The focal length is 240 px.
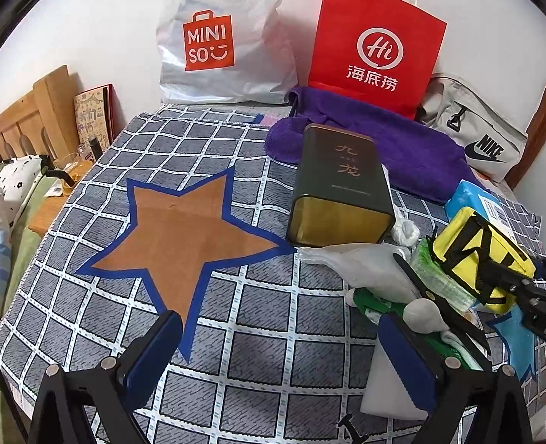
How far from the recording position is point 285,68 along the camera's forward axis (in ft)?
1.14

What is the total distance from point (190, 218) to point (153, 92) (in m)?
0.54

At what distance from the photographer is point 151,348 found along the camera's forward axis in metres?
0.07

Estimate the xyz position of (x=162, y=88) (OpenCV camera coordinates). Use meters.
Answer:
(-0.220, -0.272, 0.376)

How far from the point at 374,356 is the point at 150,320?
6.66 inches

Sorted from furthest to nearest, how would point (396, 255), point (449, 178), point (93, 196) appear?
point (449, 178)
point (93, 196)
point (396, 255)

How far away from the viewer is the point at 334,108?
37.9cm

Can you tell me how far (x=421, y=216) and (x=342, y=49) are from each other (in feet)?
1.04

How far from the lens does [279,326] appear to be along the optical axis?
0.511 ft

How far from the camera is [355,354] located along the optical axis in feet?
0.47

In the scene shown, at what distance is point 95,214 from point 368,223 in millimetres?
267

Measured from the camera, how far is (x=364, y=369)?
0.454 ft

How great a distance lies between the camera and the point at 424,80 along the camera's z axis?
1.044 ft

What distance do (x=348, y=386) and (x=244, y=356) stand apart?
0.08 metres

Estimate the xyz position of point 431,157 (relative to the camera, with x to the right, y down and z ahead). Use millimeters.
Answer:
(295, -130, 356)

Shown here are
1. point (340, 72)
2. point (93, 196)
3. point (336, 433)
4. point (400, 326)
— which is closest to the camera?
point (400, 326)

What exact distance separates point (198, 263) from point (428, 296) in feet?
0.60

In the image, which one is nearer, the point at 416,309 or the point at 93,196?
the point at 416,309

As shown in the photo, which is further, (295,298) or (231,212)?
(231,212)

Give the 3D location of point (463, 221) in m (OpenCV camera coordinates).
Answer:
(0.183, -0.006, 0.171)

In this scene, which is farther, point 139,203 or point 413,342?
point 139,203

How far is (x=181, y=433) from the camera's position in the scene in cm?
9.7

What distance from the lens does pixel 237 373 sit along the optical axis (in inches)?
5.20
